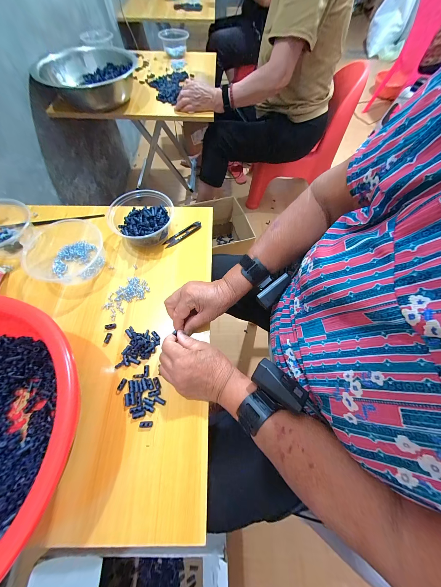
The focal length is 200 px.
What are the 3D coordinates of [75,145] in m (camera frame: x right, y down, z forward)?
(-0.644, -0.660, 0.867)

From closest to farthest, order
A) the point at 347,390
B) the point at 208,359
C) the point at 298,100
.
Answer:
the point at 347,390 → the point at 208,359 → the point at 298,100

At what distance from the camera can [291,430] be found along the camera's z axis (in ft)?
0.761

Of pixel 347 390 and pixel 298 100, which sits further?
pixel 298 100

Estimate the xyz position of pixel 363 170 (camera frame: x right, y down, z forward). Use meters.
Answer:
(0.160, -0.137, 0.218)

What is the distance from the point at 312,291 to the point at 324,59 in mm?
867

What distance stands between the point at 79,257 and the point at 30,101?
0.651m

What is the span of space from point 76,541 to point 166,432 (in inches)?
5.93

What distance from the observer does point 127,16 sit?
1.057 metres

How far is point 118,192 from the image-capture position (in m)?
1.157

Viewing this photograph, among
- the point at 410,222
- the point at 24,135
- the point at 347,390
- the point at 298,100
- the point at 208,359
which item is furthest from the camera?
the point at 298,100

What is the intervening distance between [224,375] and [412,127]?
336 millimetres

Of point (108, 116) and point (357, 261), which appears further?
point (108, 116)

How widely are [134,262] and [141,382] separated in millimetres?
245

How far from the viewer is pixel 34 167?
64.5cm

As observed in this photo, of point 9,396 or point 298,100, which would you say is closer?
point 9,396

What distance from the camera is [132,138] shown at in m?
1.253

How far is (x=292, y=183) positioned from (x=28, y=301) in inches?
54.03

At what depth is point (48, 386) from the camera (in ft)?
1.021

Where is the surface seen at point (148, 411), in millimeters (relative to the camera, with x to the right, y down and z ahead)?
(-114, 186, 308)

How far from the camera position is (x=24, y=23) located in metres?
0.596

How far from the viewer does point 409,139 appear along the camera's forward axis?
0.565 ft

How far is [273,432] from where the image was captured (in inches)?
9.28
